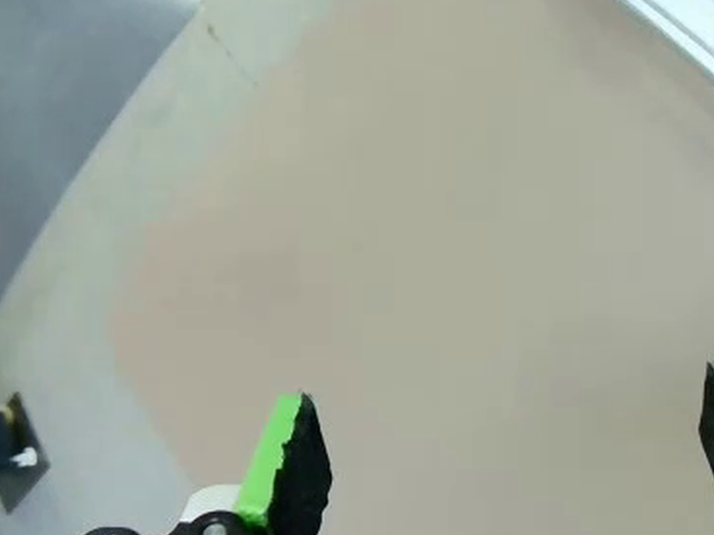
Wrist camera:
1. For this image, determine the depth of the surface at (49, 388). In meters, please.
1.99 m
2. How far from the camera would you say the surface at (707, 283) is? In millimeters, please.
380 mm
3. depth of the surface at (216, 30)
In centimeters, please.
174 cm
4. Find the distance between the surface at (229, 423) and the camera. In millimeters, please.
549 mm
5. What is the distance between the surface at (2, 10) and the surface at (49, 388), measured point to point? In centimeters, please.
139 cm
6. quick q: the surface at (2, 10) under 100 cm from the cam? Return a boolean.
false
